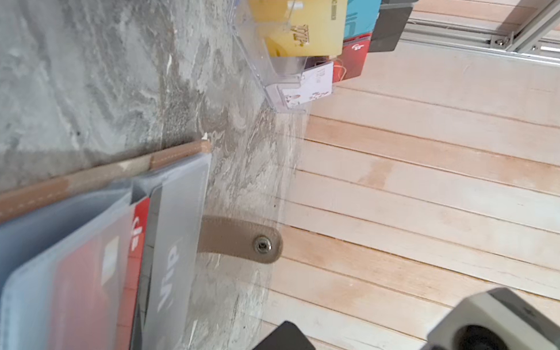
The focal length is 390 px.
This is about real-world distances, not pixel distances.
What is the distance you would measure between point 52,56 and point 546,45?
98.1 centimetres

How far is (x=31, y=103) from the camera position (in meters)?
0.079

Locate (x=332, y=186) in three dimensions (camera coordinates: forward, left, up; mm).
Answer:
(889, -109, -22)

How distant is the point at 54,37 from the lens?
81mm

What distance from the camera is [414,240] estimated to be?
871 mm

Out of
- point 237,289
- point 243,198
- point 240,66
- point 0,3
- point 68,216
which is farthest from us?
point 237,289

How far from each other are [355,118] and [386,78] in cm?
10.9

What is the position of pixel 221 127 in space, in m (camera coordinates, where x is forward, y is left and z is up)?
(0.228, 0.036, 0.027)

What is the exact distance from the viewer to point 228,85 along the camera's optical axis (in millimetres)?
222

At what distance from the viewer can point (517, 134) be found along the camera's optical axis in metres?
0.867

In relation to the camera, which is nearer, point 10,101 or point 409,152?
point 10,101

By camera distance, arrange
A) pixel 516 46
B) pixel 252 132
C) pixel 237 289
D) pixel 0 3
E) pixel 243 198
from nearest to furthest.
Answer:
pixel 0 3, pixel 252 132, pixel 243 198, pixel 237 289, pixel 516 46

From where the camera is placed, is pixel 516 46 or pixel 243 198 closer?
pixel 243 198

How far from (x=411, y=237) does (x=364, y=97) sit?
300 mm

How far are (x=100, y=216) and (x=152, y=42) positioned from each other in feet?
0.195

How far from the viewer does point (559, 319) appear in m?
0.843

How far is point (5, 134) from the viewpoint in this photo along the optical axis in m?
0.075

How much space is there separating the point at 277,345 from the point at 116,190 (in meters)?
0.118

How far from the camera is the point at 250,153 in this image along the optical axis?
32.0 centimetres

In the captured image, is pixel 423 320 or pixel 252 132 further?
pixel 423 320

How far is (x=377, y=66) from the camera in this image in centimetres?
89.6

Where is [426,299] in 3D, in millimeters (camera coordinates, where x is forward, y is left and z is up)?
(863, -292, -236)

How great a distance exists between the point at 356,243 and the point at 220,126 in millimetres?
701
